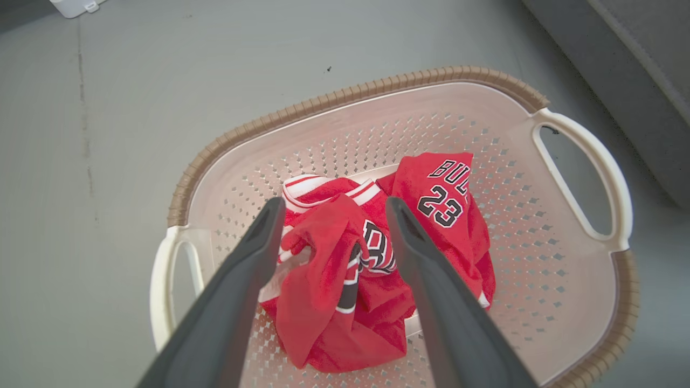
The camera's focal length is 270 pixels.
Question: Give the 3D distance separating pixel (400, 125) and pixel (323, 274). Measure in centimeters. Tell me briefly.
Answer: The 3D distance between pixel (400, 125) and pixel (323, 274) comes to 16.5 centimetres.

Question: Give the 3D distance separating pixel (474, 35) and pixel (75, 90). Measure in centimeters. Tell me briefly.
Answer: The 3D distance between pixel (474, 35) and pixel (75, 90) comes to 61.3 centimetres.

Question: Give the 3D distance separating pixel (582, 374) and pixel (278, 351). Measure in centimeters. Tell me briefly.
Answer: The 3D distance between pixel (582, 374) and pixel (278, 351) comes to 20.7 centimetres.

Question: Could you estimate how far pixel (474, 35) is from the camera? Measure in centimeters. Tell me briefly.
Answer: The z-distance from the camera to pixel (474, 35) is 41.2 centimetres.

Question: At what distance from the camera does pixel (582, 374) appear? Measure in centimeters. Tell me briefly.
Answer: From where the picture was taken, pixel (582, 374) is about 14.7 centimetres away.

Question: the depth at pixel (572, 18)? Measure in centimeters. Tell me briefly.
Answer: The camera sees pixel (572, 18) at a depth of 31.6 centimetres.

Question: Camera-to-pixel (323, 274) range? Measure in centimeters. Tell me briefly.
Answer: Pixel (323, 274) is at a depth of 14.8 centimetres.

